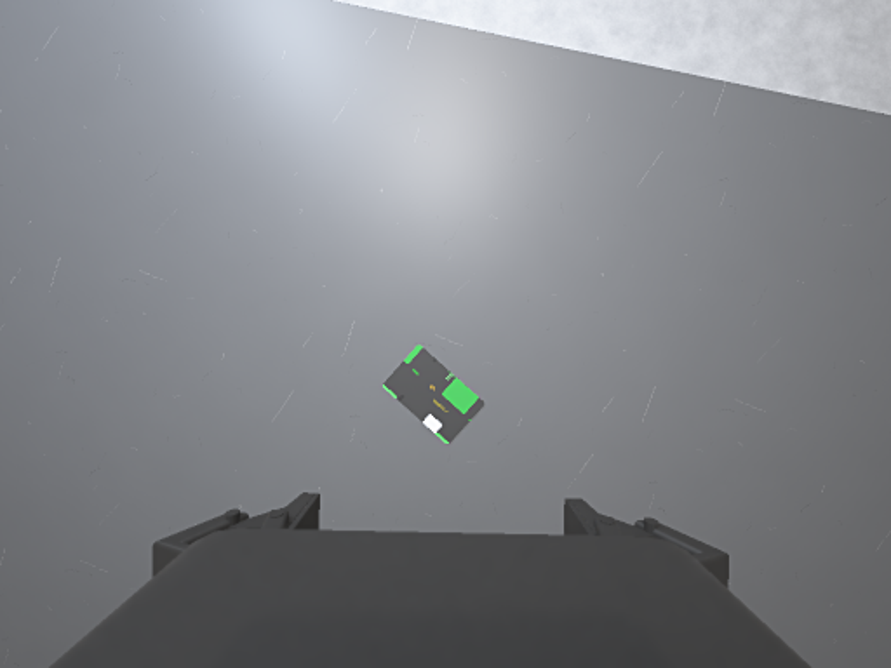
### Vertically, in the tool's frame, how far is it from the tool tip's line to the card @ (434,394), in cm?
up by 1.2

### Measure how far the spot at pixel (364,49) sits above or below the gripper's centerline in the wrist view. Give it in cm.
up by 33.9

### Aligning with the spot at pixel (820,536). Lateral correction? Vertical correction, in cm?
right by 35.8, down by 12.3

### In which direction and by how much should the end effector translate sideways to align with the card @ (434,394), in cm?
left by 0.9

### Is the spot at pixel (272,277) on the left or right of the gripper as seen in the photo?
left

